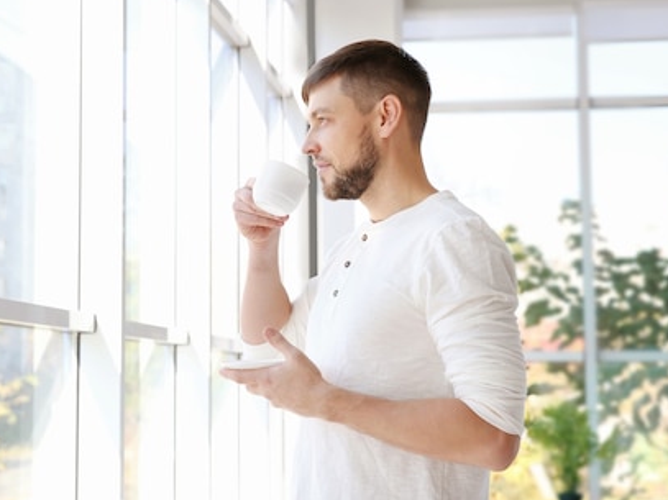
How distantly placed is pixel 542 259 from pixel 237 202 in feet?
17.6

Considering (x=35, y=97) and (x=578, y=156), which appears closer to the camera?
(x=35, y=97)

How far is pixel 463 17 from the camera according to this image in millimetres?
7425

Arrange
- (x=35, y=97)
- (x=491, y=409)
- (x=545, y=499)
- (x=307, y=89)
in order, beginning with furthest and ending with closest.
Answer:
(x=545, y=499) → (x=35, y=97) → (x=307, y=89) → (x=491, y=409)

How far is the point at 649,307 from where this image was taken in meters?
7.31

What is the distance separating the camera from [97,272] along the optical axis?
286 cm

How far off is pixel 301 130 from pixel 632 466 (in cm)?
277

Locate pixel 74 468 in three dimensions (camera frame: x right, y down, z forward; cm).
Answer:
(-54, 45, 285)

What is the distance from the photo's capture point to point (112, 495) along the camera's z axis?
9.40 ft

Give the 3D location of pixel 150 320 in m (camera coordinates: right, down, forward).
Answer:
(-0.47, 0.18, 3.51)

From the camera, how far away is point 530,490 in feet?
23.3

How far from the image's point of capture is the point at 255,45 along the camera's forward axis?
15.8 feet

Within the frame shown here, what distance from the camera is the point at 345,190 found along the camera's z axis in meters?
2.02

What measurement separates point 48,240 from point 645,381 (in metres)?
5.16

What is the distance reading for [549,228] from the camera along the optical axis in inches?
290

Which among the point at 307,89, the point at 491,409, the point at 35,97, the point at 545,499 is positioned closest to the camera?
the point at 491,409

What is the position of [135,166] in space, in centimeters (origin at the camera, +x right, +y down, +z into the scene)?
(-48, -20, 334)

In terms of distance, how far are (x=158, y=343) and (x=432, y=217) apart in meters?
1.85

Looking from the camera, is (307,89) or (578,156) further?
(578,156)

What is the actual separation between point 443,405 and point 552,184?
575cm

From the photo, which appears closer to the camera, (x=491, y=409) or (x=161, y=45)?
(x=491, y=409)

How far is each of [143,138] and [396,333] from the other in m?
1.70

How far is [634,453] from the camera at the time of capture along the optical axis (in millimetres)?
7193
